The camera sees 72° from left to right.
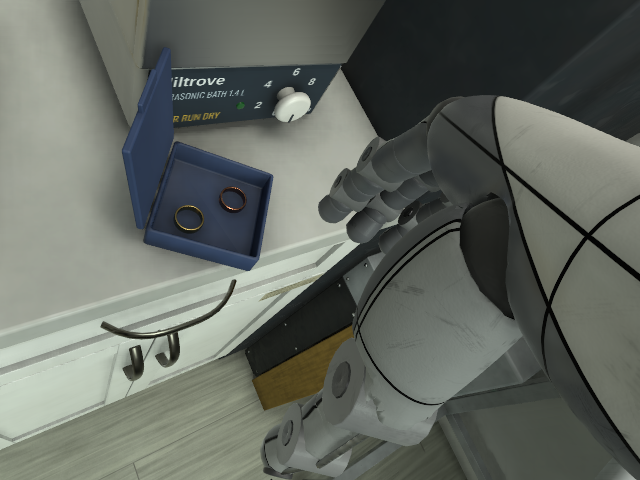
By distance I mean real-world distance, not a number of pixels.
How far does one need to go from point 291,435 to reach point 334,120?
0.394 metres

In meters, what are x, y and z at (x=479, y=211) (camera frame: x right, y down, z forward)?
(0.031, -0.006, 0.086)

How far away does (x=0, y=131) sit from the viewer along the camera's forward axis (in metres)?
0.321

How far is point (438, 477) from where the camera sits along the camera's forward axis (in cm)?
134.1

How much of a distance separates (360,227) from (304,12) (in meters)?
0.187

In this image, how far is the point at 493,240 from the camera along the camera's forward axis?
81mm

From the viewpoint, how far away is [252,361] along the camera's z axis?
47.26 inches

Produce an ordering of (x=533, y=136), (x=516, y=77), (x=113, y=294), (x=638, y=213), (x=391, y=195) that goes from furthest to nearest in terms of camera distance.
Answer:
(x=516, y=77)
(x=113, y=294)
(x=391, y=195)
(x=533, y=136)
(x=638, y=213)

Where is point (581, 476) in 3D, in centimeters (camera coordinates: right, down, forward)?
(63.4, 57.4, 106.9)

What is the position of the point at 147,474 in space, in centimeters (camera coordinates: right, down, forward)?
(-40.4, 54.9, 103.0)

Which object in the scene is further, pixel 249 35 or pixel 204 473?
pixel 204 473

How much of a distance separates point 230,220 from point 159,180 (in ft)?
0.215

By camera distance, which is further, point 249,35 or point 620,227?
point 249,35

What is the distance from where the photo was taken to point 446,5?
0.394 meters

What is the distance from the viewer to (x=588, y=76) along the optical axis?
0.371 metres

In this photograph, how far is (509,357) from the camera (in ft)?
2.727

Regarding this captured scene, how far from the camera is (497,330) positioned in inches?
3.30

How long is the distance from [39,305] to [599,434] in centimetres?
31.4

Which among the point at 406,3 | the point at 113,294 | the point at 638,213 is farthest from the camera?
the point at 406,3

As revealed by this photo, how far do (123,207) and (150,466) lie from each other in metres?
0.933

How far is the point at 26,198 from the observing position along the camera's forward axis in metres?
0.309

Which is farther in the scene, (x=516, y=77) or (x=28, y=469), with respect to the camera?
(x=28, y=469)
